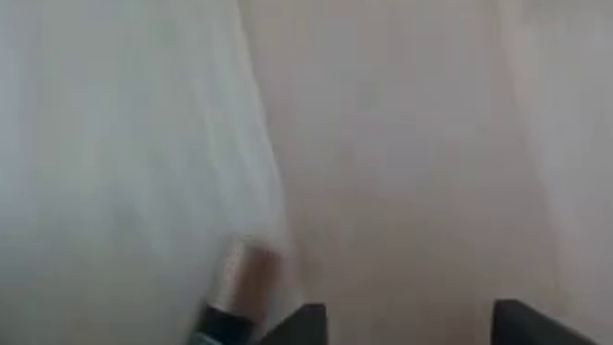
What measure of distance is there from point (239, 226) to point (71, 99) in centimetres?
4.3

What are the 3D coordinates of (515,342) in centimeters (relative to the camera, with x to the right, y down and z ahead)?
(3.2, 2.6, 8.8)

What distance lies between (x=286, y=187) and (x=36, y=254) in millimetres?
52

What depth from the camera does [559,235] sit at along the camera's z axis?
0.380 feet

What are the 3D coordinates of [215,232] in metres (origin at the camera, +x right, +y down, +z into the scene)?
(-0.018, 0.012, 0.122)

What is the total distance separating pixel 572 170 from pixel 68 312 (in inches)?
4.11

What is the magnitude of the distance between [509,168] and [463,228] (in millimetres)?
15

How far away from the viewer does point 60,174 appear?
0.413 feet

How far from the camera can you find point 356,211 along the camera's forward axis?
0.120m

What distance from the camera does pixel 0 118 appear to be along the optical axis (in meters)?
0.129

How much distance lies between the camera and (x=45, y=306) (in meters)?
0.123

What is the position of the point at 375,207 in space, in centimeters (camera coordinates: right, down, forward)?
(1.4, 0.7, 12.0)

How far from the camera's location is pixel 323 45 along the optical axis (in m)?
0.125

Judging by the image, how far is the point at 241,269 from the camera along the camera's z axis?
11.8 centimetres

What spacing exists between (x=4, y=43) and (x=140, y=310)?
0.061 meters

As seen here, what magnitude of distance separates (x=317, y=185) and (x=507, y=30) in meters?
0.049

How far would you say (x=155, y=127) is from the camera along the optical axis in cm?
12.6

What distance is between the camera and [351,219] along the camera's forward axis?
4.72 inches
